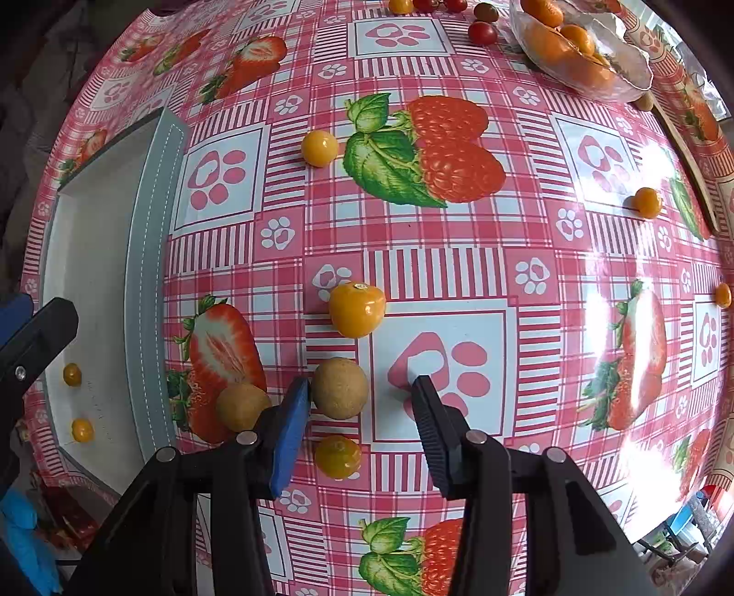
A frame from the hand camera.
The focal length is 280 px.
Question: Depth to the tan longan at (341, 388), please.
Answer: Seen from the camera, the tan longan at (341, 388) lies at a depth of 0.109 meters.

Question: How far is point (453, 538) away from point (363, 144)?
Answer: Taking depth into account, point (453, 538) and point (363, 144) are 0.226 meters apart.

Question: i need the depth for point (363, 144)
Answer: Point (363, 144) lies at roughly 0.133 meters from the camera.

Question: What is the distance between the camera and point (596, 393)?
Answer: Along the camera's viewing axis, point (596, 393) is 0.108 meters out.

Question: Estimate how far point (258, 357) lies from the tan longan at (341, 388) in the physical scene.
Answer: The actual distance between the tan longan at (341, 388) and point (258, 357) is close to 0.053 meters.

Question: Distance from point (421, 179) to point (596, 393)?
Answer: From point (596, 393) to point (421, 179) it is 0.149 meters.

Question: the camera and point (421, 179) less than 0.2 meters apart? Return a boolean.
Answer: true

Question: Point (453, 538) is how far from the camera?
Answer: The depth of point (453, 538) is 0.117 meters.

